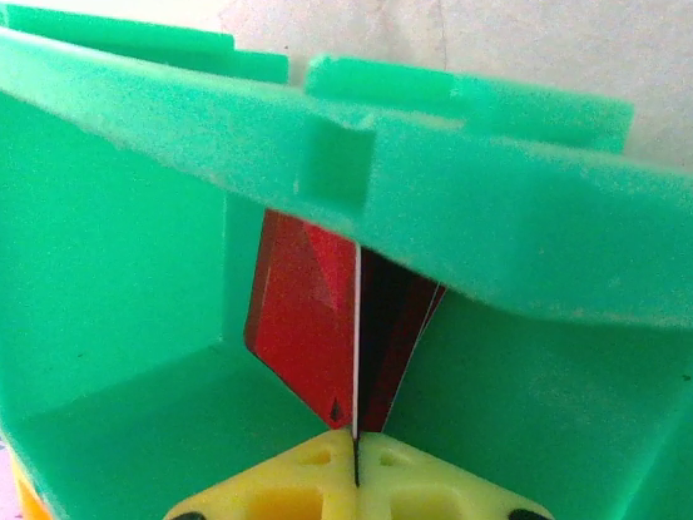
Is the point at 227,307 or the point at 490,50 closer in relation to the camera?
the point at 490,50

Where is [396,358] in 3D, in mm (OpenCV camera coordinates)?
(13, 26, 129)

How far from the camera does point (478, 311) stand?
0.12 m

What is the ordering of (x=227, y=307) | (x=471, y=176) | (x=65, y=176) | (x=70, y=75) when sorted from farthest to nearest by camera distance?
(x=227, y=307) > (x=65, y=176) > (x=70, y=75) > (x=471, y=176)

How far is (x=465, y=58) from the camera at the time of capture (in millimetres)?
109

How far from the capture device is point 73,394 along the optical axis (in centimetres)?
15.2

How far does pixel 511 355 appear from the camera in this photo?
0.12 metres

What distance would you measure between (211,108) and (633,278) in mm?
39

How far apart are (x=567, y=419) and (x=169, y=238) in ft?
0.40

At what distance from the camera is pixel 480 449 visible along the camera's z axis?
4.91 inches

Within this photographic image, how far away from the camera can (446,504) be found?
6.8 cm

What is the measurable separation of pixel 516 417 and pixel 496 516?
0.06m

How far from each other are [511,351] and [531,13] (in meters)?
0.07

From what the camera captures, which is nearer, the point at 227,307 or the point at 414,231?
the point at 414,231

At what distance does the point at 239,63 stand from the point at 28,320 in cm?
9.1

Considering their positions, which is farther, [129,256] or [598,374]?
[129,256]

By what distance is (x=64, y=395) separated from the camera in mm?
150

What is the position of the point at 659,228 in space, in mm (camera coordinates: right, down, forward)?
(20, -2, 32)

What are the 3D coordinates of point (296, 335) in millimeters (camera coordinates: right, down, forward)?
(-15, 23, 151)

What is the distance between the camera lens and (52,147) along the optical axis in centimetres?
12.2

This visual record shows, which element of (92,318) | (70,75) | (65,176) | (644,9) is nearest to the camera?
(70,75)

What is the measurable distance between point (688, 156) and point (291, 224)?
0.09 metres

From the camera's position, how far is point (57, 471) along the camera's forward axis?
131 mm
